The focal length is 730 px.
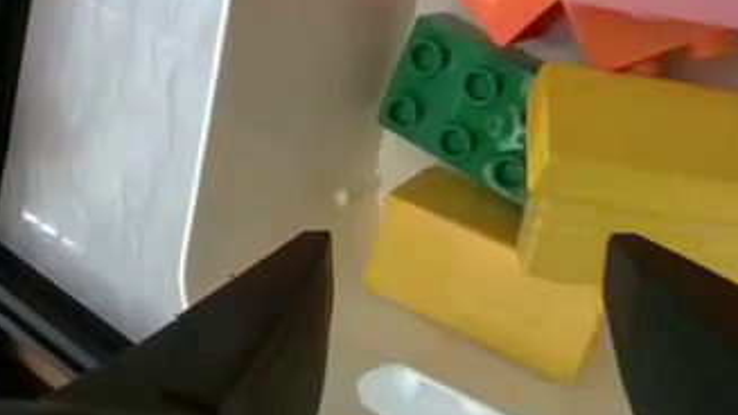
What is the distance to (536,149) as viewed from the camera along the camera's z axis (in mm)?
152

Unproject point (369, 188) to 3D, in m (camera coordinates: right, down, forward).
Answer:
(0.000, -0.006, 0.219)

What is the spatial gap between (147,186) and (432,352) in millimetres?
143

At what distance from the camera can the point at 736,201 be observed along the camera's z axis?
14.5 cm

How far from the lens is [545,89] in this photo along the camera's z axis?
0.151 m

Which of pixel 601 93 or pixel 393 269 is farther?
pixel 393 269

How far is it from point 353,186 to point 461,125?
0.137 feet

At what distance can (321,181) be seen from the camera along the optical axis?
0.659 feet

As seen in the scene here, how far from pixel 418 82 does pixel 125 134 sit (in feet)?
0.446

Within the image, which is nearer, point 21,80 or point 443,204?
point 443,204

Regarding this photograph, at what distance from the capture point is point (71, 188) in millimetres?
300

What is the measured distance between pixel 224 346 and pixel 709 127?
11.7cm

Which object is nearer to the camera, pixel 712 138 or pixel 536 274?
pixel 712 138

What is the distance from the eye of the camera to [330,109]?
19.0cm

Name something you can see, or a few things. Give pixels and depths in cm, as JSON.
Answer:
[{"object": "white bin", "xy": [380, 5], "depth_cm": 18.7}]

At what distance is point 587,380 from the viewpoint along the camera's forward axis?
18.6 centimetres

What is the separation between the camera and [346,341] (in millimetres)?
186

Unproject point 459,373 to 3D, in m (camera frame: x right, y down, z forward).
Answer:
(0.022, 0.041, 0.184)
